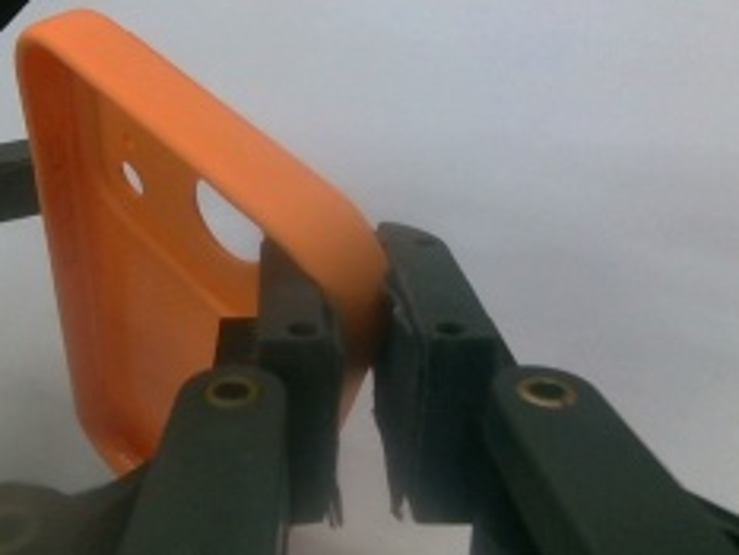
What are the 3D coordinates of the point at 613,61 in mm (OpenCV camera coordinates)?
(99, -89, 293)

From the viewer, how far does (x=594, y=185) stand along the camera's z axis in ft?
0.86

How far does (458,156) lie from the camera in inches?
11.28

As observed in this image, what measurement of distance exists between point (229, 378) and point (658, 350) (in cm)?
18.8

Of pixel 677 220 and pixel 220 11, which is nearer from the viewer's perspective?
pixel 677 220

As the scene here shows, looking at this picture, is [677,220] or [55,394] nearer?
[677,220]

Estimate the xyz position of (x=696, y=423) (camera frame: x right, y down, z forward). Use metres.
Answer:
(0.091, 0.041, 0.210)

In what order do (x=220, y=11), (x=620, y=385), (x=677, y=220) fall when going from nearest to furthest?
(x=620, y=385) < (x=677, y=220) < (x=220, y=11)

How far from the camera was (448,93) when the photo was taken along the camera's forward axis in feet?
1.01

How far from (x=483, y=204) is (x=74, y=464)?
0.606ft

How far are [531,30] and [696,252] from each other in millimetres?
133

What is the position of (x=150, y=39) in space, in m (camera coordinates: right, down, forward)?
(-0.135, -0.147, 0.404)

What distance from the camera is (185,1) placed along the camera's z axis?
0.42 m

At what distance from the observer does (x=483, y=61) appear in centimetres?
31.4

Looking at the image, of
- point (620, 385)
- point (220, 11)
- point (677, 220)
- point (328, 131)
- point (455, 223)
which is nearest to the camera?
point (620, 385)

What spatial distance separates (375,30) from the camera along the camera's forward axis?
0.35 m

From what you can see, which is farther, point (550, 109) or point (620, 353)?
point (550, 109)

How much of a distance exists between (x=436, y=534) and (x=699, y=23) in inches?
8.94

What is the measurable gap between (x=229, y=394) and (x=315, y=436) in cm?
1.3

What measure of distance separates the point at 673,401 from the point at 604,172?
0.294 ft

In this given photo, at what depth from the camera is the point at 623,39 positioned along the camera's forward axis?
29.8cm

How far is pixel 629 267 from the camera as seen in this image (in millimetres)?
241

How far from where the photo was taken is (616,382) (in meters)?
0.22
